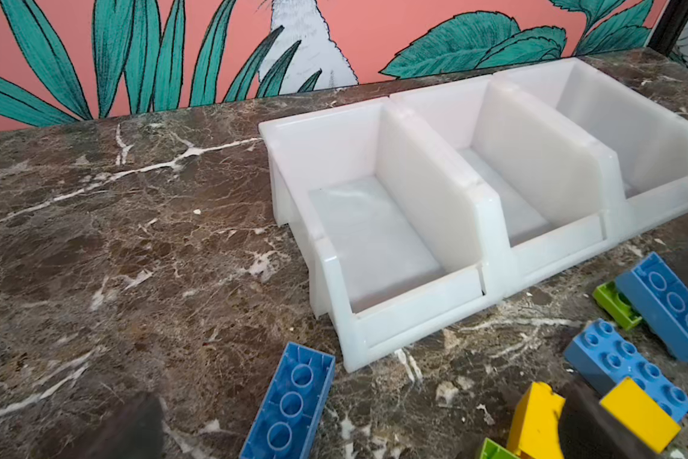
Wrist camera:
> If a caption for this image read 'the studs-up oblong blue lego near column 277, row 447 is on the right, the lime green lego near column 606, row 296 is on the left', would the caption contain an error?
yes
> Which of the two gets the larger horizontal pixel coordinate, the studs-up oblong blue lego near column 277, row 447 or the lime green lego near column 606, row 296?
the lime green lego
